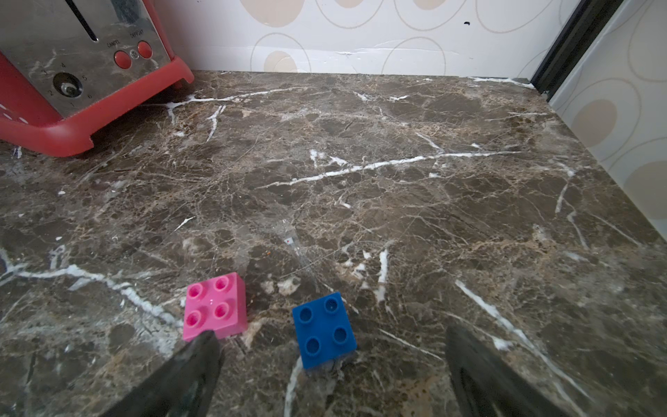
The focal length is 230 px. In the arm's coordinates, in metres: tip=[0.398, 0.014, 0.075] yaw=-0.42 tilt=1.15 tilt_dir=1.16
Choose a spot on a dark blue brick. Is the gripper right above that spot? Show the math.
Dark blue brick: pixel (323, 330)
Spot straight below the gripper: (334, 360)
Error right in the picture ≈ -0.007 m
Error up in the picture ≈ 0.015 m
Picture right, in the arm's axes = (cos(yaw), sin(yaw)) = (cos(-0.42), sin(-0.42)) = (0.913, -0.408)
Picture up, in the arm's axes = (-sin(yaw), cos(yaw)) = (0.408, 0.913)
Move = error right · picture right + error up · picture up = -0.007 · (0.913, -0.408) + 0.015 · (0.408, 0.913) = (0.000, 0.017) m
New position = tip + move = (0.398, 0.014) + (0.000, 0.017) = (0.398, 0.031) m
Distance to move = √(0.000² + 0.017²) = 0.017 m
Lined up (within 0.02 m)? 0.017 < 0.02, so yes
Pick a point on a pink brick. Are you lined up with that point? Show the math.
Pink brick: pixel (215, 306)
Spot straight below the gripper: (334, 360)
Error right in the picture ≈ -0.073 m
Error up in the picture ≈ 0.026 m
Picture right, in the arm's axes = (cos(yaw), sin(yaw)) = (cos(-0.42), sin(-0.42)) = (0.913, -0.408)
Picture up, in the arm's axes = (-sin(yaw), cos(yaw)) = (0.408, 0.913)
Move = error right · picture right + error up · picture up = -0.073 · (0.913, -0.408) + 0.026 · (0.408, 0.913) = (-0.056, 0.054) m
New position = tip + move = (0.398, 0.014) + (-0.056, 0.054) = (0.342, 0.068) m
Distance to move = √((-0.056)² + 0.054²) = 0.078 m
Lined up (within 0.02 m)? 0.078 ≥ 0.02, so no
